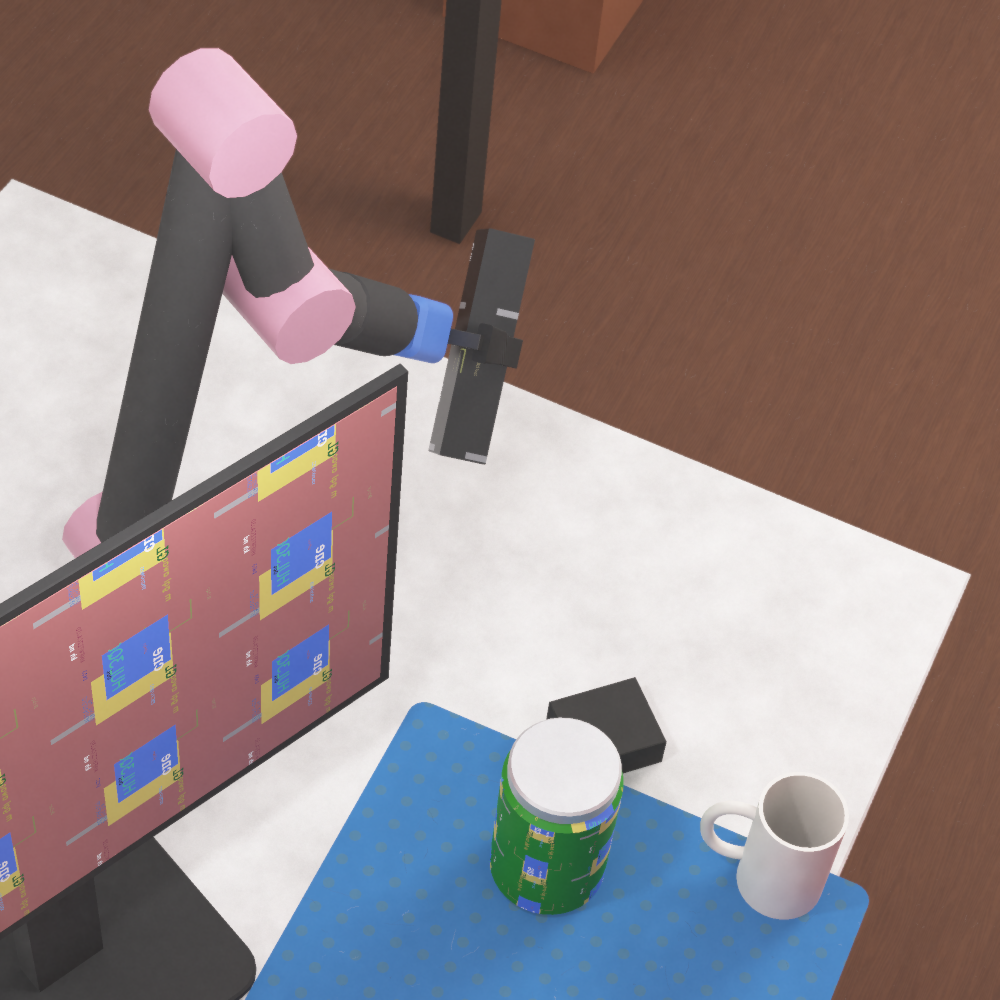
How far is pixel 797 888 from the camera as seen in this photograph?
174.2 centimetres

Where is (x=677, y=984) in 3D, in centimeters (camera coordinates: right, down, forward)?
(13.1, 35.7, 174.3)

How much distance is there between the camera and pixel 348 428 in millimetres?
1440

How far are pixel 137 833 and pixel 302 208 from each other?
1.862 meters

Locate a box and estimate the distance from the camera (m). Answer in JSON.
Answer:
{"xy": [466, 375], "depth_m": 1.900}

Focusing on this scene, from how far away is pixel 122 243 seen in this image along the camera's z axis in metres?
2.146

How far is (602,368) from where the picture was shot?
10.555 ft

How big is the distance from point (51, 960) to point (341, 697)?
275mm

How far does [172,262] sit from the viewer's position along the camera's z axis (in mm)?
1582

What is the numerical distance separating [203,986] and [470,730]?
0.981 feet

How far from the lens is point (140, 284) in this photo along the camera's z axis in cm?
211.8

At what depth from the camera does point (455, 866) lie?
1.788 m

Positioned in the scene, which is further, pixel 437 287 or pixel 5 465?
pixel 437 287

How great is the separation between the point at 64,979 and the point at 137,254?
717mm

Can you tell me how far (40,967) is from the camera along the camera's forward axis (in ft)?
5.465

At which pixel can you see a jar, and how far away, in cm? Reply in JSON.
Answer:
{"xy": [556, 815], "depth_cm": 165.2}

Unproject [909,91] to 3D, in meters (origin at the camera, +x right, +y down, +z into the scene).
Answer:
(0.622, -0.620, 3.594)

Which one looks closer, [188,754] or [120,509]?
[188,754]

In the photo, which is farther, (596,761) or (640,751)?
(640,751)
